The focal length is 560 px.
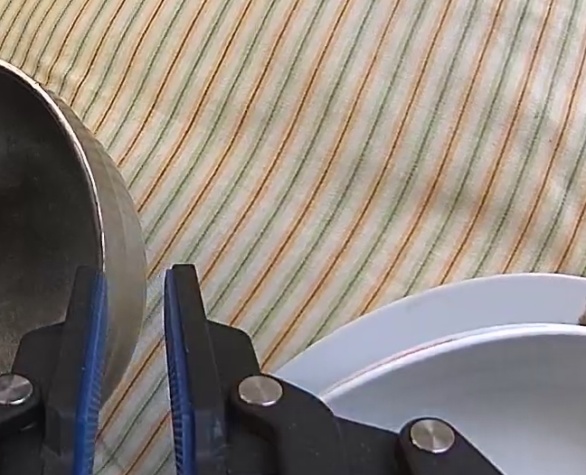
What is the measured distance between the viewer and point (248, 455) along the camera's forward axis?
0.075 meters

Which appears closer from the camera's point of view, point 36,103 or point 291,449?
point 291,449

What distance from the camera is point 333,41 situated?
0.642 ft

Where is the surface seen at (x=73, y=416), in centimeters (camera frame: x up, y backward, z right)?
(-2.7, -7.3, -3.0)

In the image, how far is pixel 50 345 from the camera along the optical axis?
0.088 m

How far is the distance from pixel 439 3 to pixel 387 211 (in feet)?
0.258

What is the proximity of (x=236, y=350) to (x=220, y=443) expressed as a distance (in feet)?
0.069

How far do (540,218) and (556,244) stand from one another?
0.036ft

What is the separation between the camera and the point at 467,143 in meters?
0.186

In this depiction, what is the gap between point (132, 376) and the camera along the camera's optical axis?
0.200 meters

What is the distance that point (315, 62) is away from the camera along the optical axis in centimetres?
19.6

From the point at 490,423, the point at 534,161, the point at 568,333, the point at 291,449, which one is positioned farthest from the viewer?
the point at 534,161

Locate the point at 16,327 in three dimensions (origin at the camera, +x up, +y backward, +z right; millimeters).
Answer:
(-29, -151, -80)

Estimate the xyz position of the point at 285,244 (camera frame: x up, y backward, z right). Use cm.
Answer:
(-0.2, -19.6, -0.3)

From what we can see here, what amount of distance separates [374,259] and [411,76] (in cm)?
6.4

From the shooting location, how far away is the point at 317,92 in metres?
0.195

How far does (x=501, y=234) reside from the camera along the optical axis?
0.183 meters

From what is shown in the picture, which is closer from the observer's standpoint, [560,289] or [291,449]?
[291,449]

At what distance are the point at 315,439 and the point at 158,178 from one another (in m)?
0.151

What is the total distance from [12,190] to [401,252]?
12.8 centimetres

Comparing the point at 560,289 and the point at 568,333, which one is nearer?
the point at 568,333

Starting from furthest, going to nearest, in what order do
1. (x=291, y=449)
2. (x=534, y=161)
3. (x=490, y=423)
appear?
(x=534, y=161) → (x=490, y=423) → (x=291, y=449)

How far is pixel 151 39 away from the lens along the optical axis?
0.685ft
